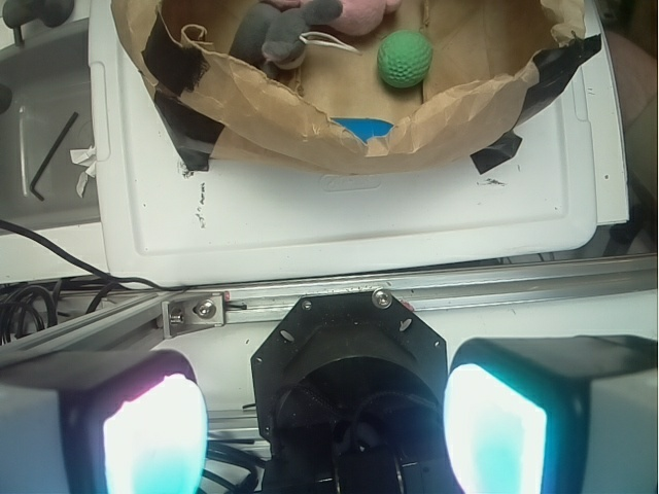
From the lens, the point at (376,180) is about 32 cm away.
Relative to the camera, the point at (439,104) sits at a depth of 17 cm.
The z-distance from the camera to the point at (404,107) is 30 cm.
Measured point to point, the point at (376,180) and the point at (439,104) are 15 cm apart.
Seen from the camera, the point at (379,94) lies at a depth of 30 cm.
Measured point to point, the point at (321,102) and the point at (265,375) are 26 cm apart.
